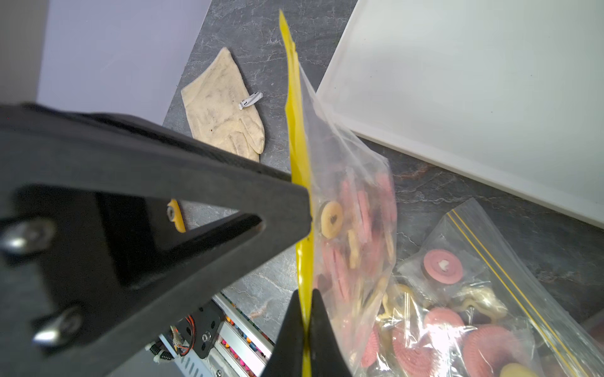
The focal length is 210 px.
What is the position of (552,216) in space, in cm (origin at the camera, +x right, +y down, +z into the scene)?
(23.0, 2.9, 19.5)

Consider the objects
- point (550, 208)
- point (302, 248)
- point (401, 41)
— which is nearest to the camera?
point (302, 248)

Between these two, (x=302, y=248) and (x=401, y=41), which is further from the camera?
(x=401, y=41)

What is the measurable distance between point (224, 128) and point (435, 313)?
36.8 cm

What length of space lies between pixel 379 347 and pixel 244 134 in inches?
12.43

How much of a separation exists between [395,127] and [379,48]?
4.16 inches

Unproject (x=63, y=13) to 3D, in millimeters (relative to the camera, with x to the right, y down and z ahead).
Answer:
(-385, -253, 337)

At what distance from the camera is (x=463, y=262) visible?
201 millimetres

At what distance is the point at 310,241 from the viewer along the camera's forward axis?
0.253 ft

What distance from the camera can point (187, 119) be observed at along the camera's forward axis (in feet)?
1.408

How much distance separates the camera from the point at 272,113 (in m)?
0.343

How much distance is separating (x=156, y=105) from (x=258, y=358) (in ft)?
1.796

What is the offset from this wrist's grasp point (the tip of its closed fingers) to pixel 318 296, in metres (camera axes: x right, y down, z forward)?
(0.006, -0.007, -0.007)

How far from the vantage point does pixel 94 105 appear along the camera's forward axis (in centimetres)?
40.0

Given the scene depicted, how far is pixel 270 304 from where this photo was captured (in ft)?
0.968

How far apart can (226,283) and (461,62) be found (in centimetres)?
30.9

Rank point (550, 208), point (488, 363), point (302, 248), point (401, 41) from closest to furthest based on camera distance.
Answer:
point (302, 248), point (488, 363), point (550, 208), point (401, 41)

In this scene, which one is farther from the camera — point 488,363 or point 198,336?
point 198,336

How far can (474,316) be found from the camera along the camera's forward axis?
0.608 feet

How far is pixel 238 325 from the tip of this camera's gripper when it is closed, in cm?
27.8

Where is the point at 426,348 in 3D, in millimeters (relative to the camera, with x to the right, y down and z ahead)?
(113, 141, 193)

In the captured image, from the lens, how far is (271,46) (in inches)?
14.44

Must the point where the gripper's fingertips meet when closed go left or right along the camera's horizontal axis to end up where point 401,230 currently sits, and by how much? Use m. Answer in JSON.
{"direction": "right", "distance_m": 0.112}

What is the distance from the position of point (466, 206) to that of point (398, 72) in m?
0.167

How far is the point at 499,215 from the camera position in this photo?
210mm

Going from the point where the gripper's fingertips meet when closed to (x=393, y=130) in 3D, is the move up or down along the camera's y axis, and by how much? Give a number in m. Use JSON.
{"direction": "up", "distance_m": 0.111}
